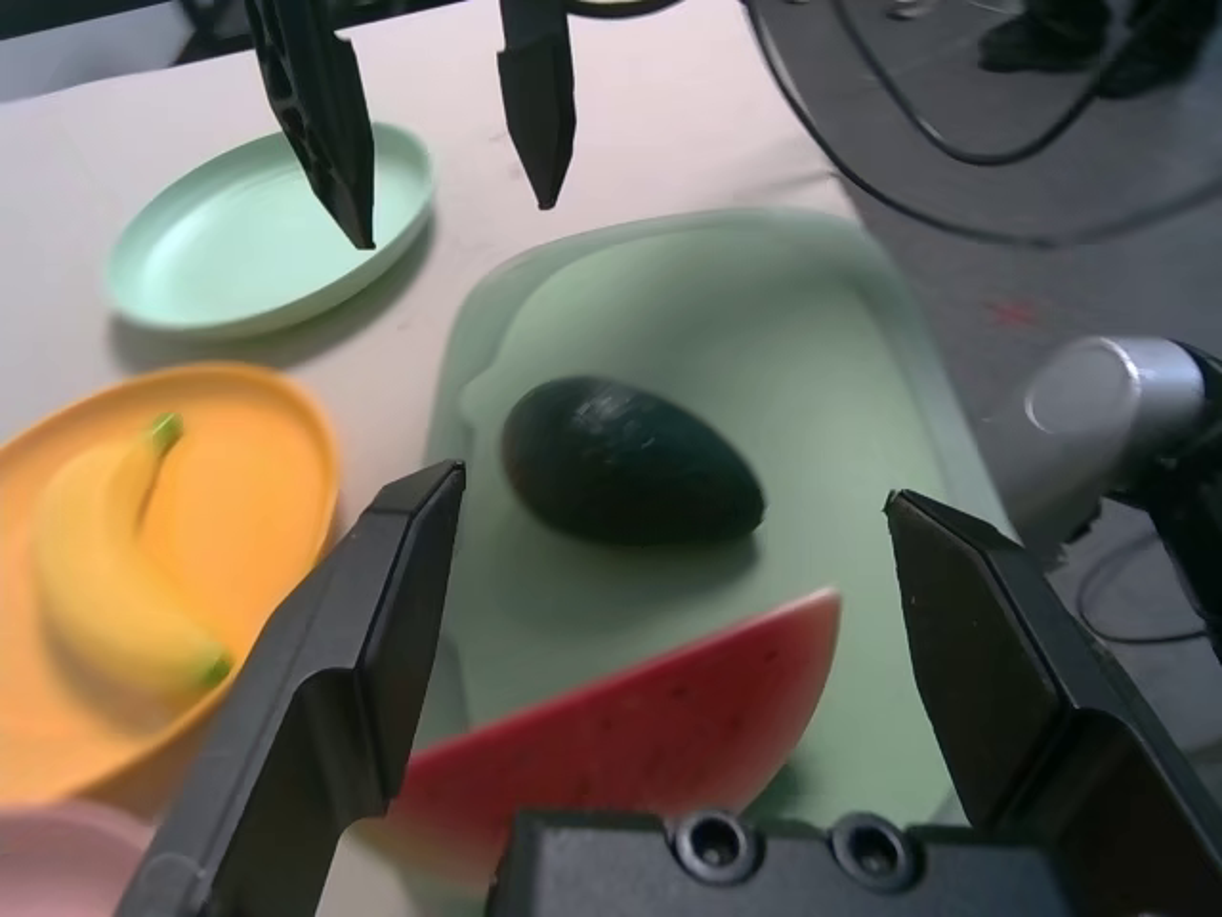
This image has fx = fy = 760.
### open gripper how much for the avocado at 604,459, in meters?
0.054 m.

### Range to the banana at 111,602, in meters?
0.276 m.

